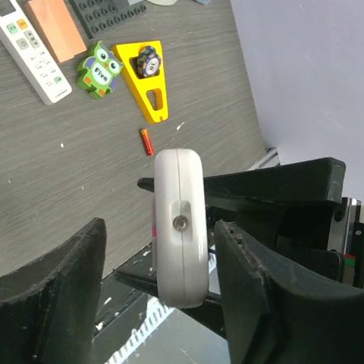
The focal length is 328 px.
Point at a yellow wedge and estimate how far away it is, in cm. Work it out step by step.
Location: (149, 83)
Edges: (136, 42), (147, 122)
Apparent size = sqrt((147 - 136)^2 + (122 - 42)^2) = 81 px
True size ≈ 12.2 cm
Distance = focal length * true size / apparent size = 328 * 12.2 / 81 = 49.4 cm
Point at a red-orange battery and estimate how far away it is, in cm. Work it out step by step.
Location: (146, 142)
Edges: (142, 128), (151, 156)
Apparent size = sqrt((151 - 142)^2 + (156 - 128)^2) = 29 px
True size ≈ 4.5 cm
Distance = focal length * true size / apparent size = 328 * 4.5 / 29 = 50.9 cm
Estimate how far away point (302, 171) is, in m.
0.17
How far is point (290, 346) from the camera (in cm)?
6.6
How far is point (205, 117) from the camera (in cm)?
64.6
